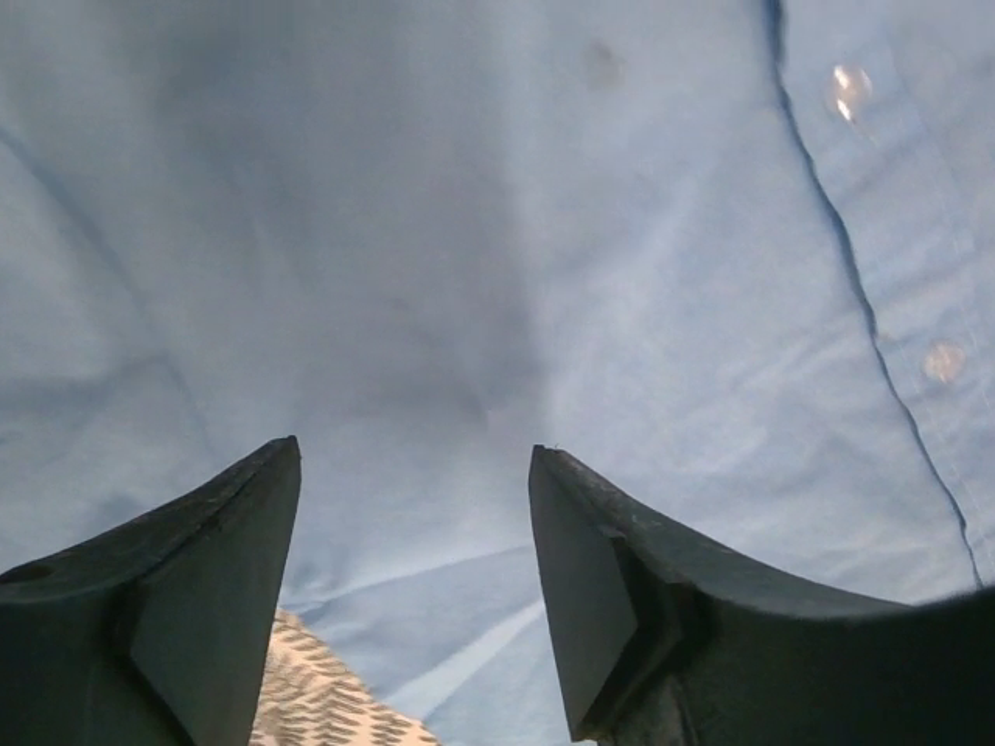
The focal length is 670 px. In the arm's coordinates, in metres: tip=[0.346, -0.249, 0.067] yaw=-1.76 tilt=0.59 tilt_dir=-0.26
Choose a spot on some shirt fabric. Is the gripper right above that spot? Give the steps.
Shirt fabric: at (661, 237)
Spot straight below the gripper: (403, 397)
Error right in the picture ≈ 0.069 m
Error up in the picture ≈ 0.047 m
Picture right, in the arm's axes = (cos(yaw), sin(yaw)) = (cos(-1.76), sin(-1.76)) = (-0.188, -0.982)
Picture up, in the arm's axes = (-sin(yaw), cos(yaw)) = (0.982, -0.188)
Move = error right × picture right + error up × picture up = 0.069 × (-0.188, -0.982) + 0.047 × (0.982, -0.188) = (0.033, -0.077) m
Target = tip + move = (0.346, -0.249) + (0.033, -0.077) = (0.379, -0.326) m
Distance to move = √(0.033² + (-0.077)²) = 0.084 m
Lined up (within 0.02 m)? 0.084 ≥ 0.02, so no
